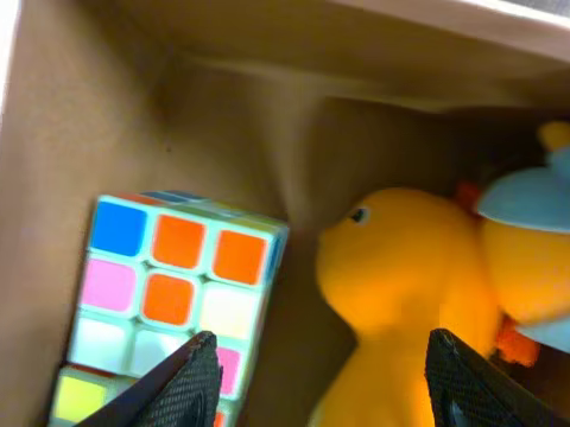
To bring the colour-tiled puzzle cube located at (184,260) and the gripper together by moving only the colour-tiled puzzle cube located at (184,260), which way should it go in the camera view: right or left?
right
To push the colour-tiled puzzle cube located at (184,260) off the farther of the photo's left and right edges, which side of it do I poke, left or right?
left
